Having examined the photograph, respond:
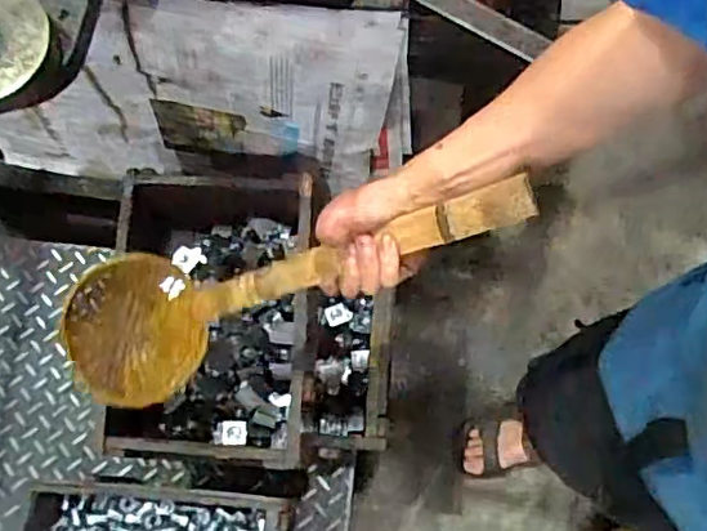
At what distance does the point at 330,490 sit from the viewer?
1.101 meters

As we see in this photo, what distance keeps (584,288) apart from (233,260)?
0.768 metres

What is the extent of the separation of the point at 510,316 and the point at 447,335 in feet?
0.415

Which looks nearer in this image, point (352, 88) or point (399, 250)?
point (399, 250)

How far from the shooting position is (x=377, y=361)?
100.1cm

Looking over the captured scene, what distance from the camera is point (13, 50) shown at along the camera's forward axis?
0.535m

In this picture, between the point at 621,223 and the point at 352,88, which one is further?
the point at 621,223

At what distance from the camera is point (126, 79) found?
2.766 ft

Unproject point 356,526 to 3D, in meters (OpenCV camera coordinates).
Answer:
(0.004, 0.453, 1.273)

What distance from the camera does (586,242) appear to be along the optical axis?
1417mm

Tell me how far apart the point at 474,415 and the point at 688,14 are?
3.612 ft

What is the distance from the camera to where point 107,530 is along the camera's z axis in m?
0.975

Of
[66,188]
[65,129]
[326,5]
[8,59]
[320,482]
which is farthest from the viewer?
[66,188]

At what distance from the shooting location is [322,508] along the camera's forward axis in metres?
1.090

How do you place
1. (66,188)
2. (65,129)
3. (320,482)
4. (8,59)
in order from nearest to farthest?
1. (8,59)
2. (65,129)
3. (320,482)
4. (66,188)

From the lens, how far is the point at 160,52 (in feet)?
2.558

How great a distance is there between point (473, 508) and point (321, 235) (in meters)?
0.888

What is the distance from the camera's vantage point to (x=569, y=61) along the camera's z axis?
0.473m

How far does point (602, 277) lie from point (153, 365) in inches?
39.20

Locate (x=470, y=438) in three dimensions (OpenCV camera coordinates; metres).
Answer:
(0.204, 0.303, 1.290)

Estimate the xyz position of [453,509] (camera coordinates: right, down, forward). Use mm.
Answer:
(176, 428, 1295)

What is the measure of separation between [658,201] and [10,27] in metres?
1.212

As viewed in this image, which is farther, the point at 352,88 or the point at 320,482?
the point at 320,482
